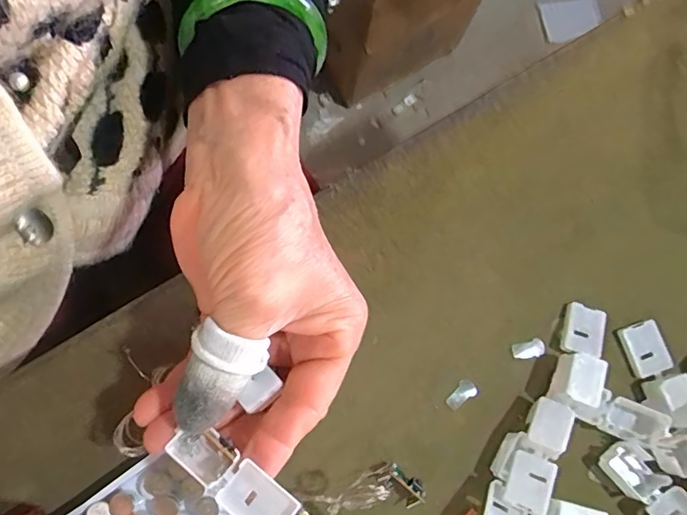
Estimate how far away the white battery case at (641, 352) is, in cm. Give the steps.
Edge pixels: (634, 323), (656, 376)
Physical size ~ 3.0 cm
Apparent size = sqrt((656 - 634)**2 + (376 - 323)**2) = 57 px
Focal length ~ 500 px
Distance from the camera = focal length * physical size / apparent size = 500 * 3.0 / 57 = 26.3 cm
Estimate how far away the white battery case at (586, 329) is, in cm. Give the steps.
Edge pixels: (579, 302), (571, 353)
Physical size ~ 2.7 cm
Apparent size = sqrt((579 - 571)**2 + (353 - 302)**2) = 52 px
Distance from the camera = focal length * physical size / apparent size = 500 * 2.7 / 52 = 26.0 cm
